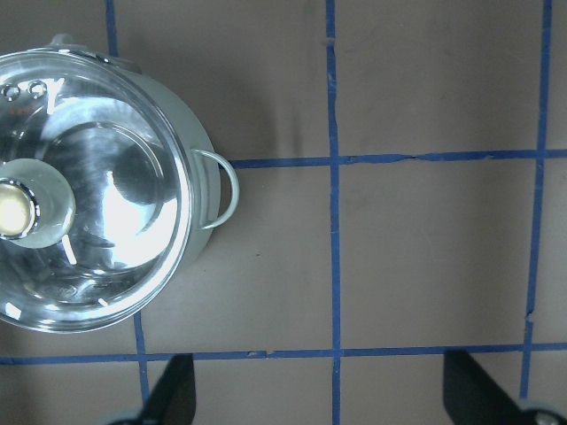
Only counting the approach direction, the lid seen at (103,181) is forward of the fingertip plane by 269 mm.
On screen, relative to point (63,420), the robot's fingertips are higher.
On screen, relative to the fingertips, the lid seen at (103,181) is higher.
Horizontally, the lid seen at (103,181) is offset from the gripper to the left.
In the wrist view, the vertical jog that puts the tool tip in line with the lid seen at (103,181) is 65 mm up.
